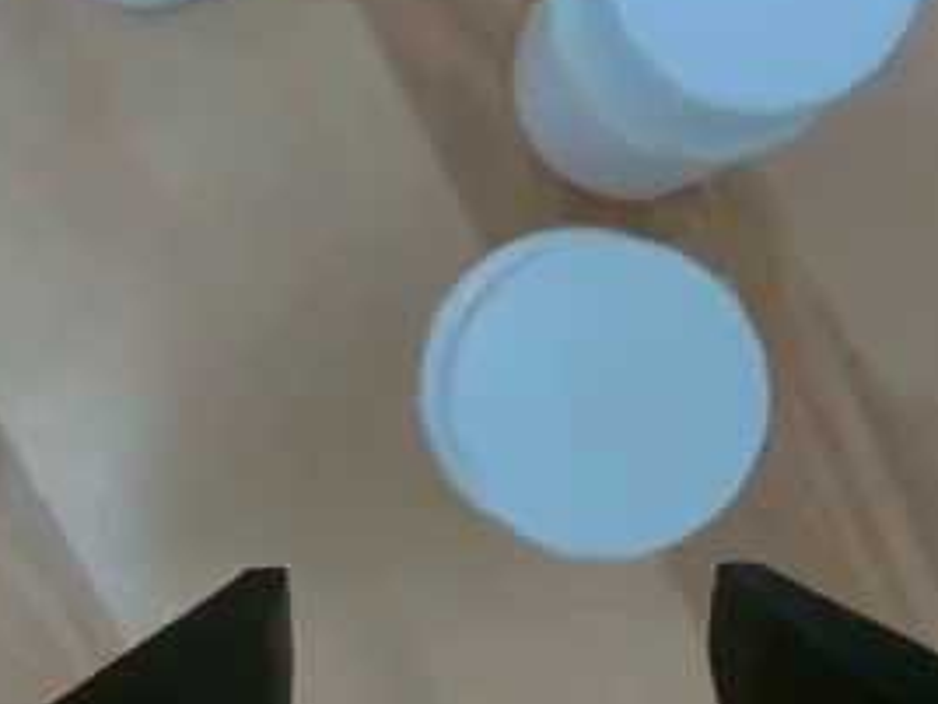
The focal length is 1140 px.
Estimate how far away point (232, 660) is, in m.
0.084
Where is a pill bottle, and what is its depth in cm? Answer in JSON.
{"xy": [596, 390], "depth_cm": 12.3}
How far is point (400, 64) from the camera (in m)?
0.189
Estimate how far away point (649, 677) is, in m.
0.198
